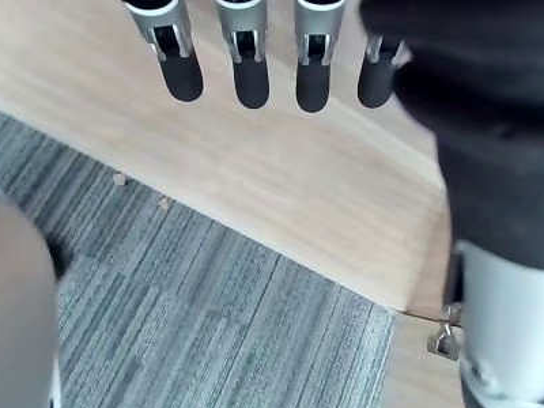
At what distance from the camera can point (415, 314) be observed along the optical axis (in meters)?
0.614

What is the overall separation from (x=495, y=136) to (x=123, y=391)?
62.0 cm

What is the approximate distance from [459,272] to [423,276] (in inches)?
23.81

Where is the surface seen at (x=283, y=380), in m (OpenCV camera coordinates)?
(0.019, 0.260, 0.634)

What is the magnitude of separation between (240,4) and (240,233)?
1.655 ft

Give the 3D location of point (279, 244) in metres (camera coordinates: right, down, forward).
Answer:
(0.012, 0.057, 0.606)

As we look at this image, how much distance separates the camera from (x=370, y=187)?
0.624m

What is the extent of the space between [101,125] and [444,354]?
20.63 inches

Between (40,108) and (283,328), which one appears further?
(283,328)

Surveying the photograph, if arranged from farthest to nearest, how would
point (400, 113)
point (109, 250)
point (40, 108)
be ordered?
point (109, 250) > point (40, 108) > point (400, 113)

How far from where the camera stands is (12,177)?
551mm

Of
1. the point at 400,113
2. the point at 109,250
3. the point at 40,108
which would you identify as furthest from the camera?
the point at 109,250

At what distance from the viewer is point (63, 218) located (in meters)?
0.565

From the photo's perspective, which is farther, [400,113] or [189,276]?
[189,276]

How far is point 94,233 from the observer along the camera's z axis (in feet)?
1.885

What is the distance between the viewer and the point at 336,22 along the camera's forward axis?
0.420ft

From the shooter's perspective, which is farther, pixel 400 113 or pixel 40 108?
pixel 40 108

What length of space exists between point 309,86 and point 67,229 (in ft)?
1.648

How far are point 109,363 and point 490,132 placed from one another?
611 mm

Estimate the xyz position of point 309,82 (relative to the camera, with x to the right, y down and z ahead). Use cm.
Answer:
(1.4, -4.7, 15.4)

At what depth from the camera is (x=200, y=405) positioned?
59.5 cm

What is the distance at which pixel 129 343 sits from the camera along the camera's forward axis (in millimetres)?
576

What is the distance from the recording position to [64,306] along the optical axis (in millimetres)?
557
